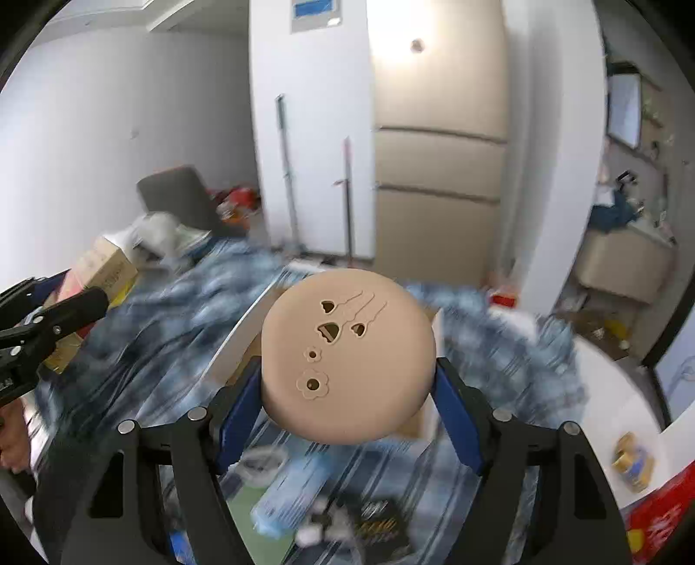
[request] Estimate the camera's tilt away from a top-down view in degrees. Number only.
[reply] 54
